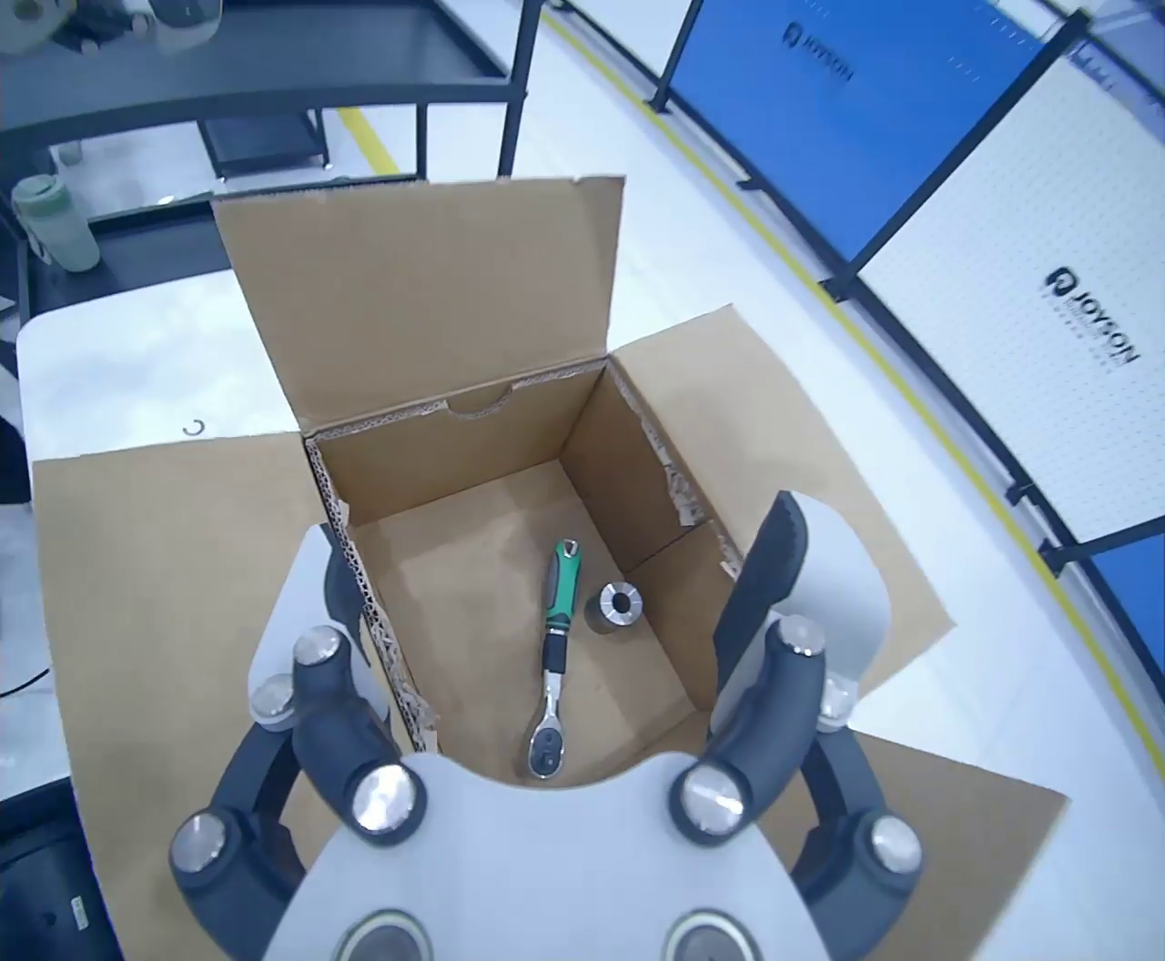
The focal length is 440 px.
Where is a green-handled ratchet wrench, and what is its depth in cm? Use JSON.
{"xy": [543, 752], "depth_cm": 34.6}
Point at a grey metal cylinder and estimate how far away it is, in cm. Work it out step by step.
Location: (616, 605)
Edge pixels: (586, 620), (639, 593)
Size in the image = √((639 − 586)² + (620 − 593)²) = 59 px
True size ≈ 5.4 cm
Depth = focal length × true size ÷ size in the image = 440 × 5.4 ÷ 59 = 40.3 cm
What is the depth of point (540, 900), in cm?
4.9
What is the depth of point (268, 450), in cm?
24.4
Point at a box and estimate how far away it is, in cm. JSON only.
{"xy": [434, 328], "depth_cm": 26.8}
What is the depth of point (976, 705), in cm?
123.9
